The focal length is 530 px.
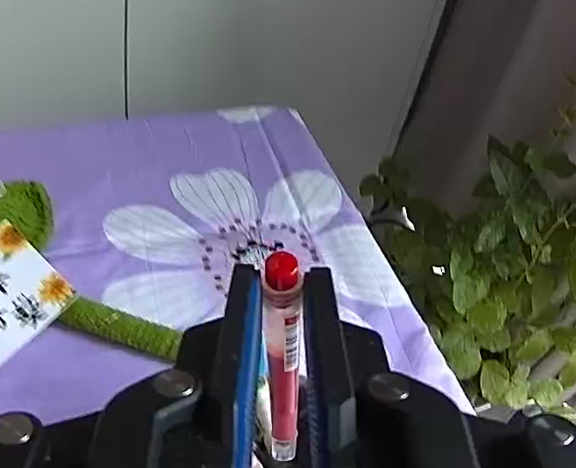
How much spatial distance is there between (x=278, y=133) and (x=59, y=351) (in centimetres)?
32.8

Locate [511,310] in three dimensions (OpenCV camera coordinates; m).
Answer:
(0.296, 0.110, 0.658)

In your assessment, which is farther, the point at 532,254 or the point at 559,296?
the point at 559,296

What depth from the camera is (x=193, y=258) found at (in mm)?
435

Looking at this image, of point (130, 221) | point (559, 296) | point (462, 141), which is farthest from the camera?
point (462, 141)

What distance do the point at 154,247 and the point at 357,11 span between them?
21.61 inches

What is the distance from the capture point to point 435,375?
0.393m

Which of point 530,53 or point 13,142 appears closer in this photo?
point 13,142

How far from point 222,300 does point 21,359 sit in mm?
164

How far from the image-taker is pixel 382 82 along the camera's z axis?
920 mm

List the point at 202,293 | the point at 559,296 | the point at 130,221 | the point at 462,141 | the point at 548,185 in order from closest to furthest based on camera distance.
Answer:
the point at 202,293
the point at 130,221
the point at 548,185
the point at 559,296
the point at 462,141

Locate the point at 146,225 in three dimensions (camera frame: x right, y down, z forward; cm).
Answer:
(-12.3, -0.6, 44.9)

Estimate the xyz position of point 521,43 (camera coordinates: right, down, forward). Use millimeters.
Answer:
(383, -298, 756)

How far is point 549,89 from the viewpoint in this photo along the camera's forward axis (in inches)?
28.74

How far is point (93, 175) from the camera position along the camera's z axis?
0.476 m

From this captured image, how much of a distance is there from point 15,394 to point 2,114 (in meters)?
0.508

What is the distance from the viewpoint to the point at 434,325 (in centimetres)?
70.5

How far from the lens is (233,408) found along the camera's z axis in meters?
0.081

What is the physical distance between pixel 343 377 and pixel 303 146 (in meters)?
0.483

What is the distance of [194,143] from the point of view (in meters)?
0.529

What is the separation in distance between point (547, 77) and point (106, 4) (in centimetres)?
66.3

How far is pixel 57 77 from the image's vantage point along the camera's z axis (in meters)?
0.673

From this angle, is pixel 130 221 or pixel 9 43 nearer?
pixel 130 221
